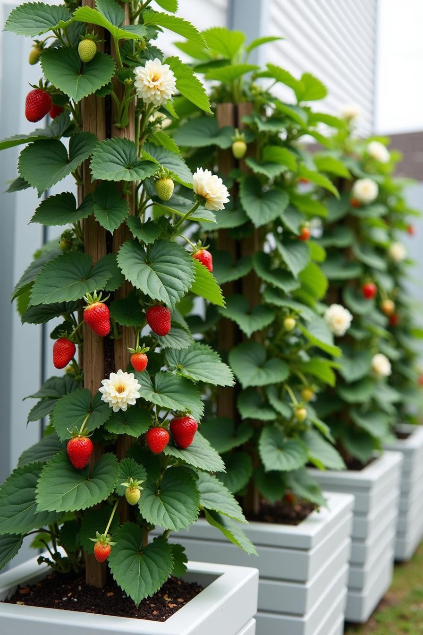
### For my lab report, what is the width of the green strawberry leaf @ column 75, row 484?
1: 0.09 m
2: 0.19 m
1

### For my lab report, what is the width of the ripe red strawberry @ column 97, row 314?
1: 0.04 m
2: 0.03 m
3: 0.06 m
2

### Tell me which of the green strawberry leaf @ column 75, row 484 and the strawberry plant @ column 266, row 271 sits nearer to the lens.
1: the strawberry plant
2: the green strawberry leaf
2

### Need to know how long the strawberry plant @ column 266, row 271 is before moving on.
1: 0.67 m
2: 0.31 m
1

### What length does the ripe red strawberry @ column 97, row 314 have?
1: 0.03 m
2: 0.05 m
2

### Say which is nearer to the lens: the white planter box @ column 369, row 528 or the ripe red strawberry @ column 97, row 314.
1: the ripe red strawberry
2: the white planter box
1

